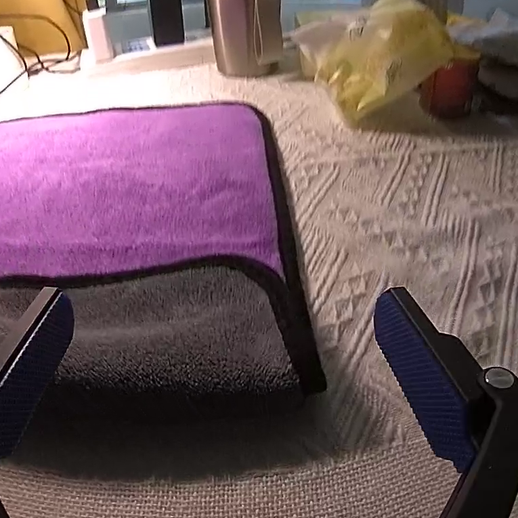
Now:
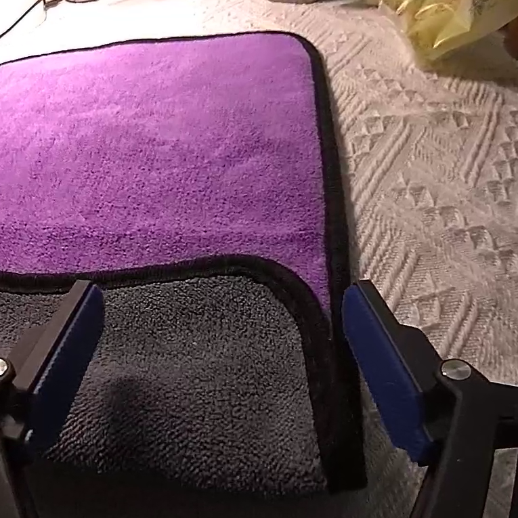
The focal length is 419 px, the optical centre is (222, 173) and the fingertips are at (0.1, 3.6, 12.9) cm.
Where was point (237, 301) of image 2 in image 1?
[221, 282]
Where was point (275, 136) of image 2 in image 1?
[237, 178]
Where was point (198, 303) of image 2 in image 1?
[193, 285]
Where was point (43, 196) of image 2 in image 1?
[58, 223]
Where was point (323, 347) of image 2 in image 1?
[284, 300]
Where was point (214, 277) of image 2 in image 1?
[202, 269]
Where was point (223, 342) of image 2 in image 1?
[215, 306]
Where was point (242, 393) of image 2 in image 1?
[233, 332]
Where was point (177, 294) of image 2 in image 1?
[177, 281]
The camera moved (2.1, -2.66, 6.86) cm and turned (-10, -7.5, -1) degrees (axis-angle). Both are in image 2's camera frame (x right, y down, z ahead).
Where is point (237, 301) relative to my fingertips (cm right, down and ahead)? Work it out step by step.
Match in image 1: (221, 282)
Lens distortion: small
Corrected for the turn = (221, 282) rotated by (10, 7.5, 1) degrees = (274, 207)
Parallax in y = 207 - 301 = -94 px
Pixels from centre = 207 - 173 = 34 px
Depth = (focal length * move down - pixels from centre * move ahead) / parallax = (419 * (-2.66) - 34 * 6.86) / (-94) = (-1114.54 - 233.24) / (-94) = -1347.78 / (-94) = 14.3 cm
Right of the camera = (x - centre x) * depth / focal length = (237 - 222) * 14.3 / 419 = 0.5 cm
Down from the camera = (y - centre y) * depth / focal length = (301 - 173) * 14.3 / 419 = 4.4 cm
Offset = (right, down, depth) - fingertips = (0.5, 4.4, 14.3) - (0.1, 3.6, 12.9) = (0.4, 0.8, 1.4) cm
Would closing now pinch that exact spot? maybe
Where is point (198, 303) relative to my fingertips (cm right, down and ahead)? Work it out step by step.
Match in image 1: (193, 285)
Lens distortion: small
Corrected for the turn = (193, 285) rotated by (10, 7.5, 1) degrees = (247, 209)
Parallax in y = 209 - 303 = -94 px
Pixels from centre = 209 - 173 = 36 px
Depth = (focal length * move down - pixels from centre * move ahead) / parallax = (419 * (-2.66) - 36 * 6.86) / (-94) = (-1114.54 - 246.96) / (-94) = -1361.5 / (-94) = 14.5 cm
Right of the camera = (x - centre x) * depth / focal length = (198 - 222) * 14.5 / 419 = -0.8 cm
Down from the camera = (y - centre y) * depth / focal length = (303 - 173) * 14.5 / 419 = 4.5 cm
Offset = (right, down, depth) - fingertips = (-0.8, 4.5, 14.5) - (0.1, 3.6, 12.9) = (-0.9, 0.9, 1.6) cm
Would closing now pinch that exact spot? maybe
